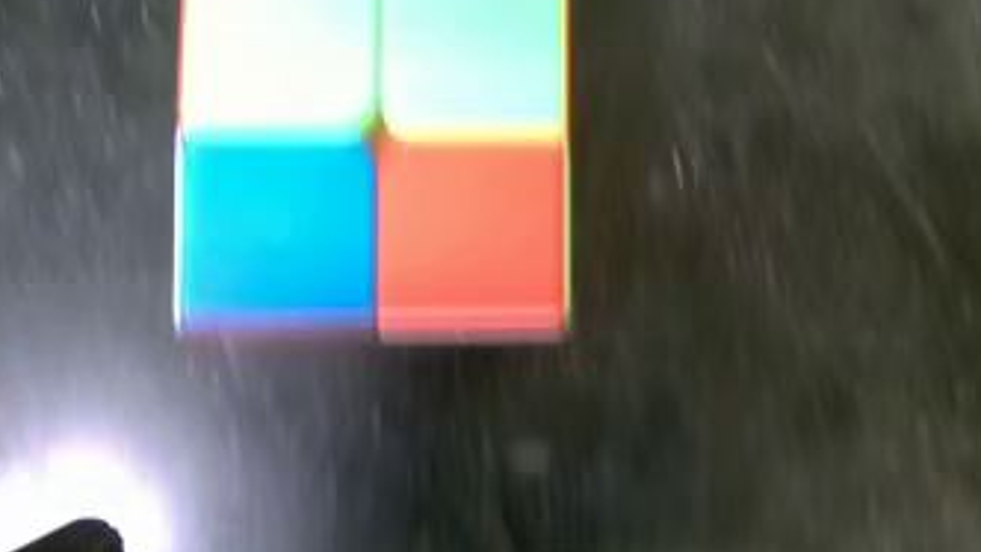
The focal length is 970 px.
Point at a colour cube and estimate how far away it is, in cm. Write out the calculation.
Position in the image: (376, 60)
Edge pixels: (178, 130), (565, 145)
Size in the image = sqrt((565 - 178)^2 + (145 - 130)^2) = 387 px
Physical size: about 4.8 cm
Depth = focal length * physical size / size in the image = 970 * 4.8 / 387 = 12.0 cm
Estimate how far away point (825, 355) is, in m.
0.18
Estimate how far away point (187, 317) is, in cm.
11.7
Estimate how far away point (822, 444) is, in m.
0.18
